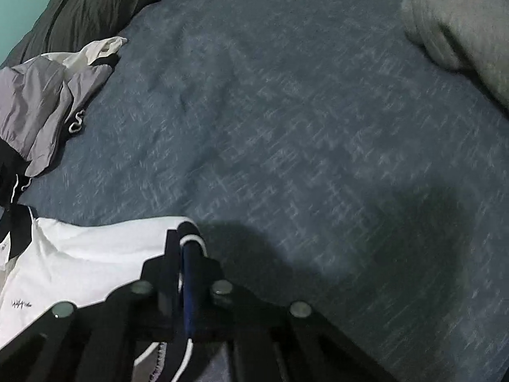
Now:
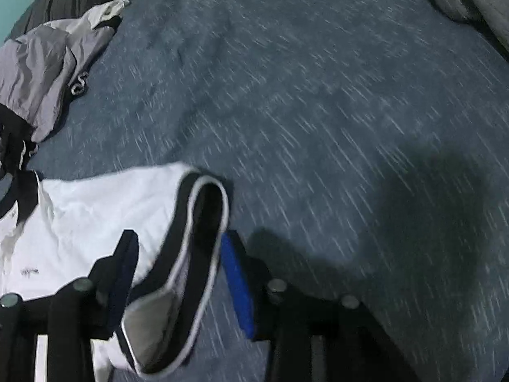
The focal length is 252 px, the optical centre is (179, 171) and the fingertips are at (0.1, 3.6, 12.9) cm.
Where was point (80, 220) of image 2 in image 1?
[77, 262]
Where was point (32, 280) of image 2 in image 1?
[24, 318]
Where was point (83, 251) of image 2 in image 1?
[80, 293]
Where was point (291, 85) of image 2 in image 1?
[296, 141]
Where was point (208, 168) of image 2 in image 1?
[217, 220]
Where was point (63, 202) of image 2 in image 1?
[59, 243]
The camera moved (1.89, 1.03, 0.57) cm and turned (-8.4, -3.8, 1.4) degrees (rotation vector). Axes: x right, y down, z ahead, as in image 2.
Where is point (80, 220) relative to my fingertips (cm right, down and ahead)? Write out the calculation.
Same point in image 1: (77, 262)
Lens distortion: too large to triangulate
Estimated depth ≈ 22.9 cm
Right of the camera ≈ -9.6 cm
Down from the camera ≈ 4.8 cm
Offset = (right, down, depth) - fingertips = (-9.6, 4.8, 22.9) - (0.1, 3.6, 12.9) = (-9.7, 1.2, 10.0) cm
Between the fingers? no
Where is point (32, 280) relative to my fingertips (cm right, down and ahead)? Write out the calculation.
Same point in image 1: (24, 318)
Lens distortion: too large to triangulate
Estimated depth ≈ 24.6 cm
Right of the camera ≈ -17.7 cm
Down from the camera ≈ 13.2 cm
Offset = (right, down, depth) - fingertips = (-17.7, 13.2, 24.6) - (0.1, 3.6, 12.9) = (-17.8, 9.6, 11.7) cm
Between the fingers? no
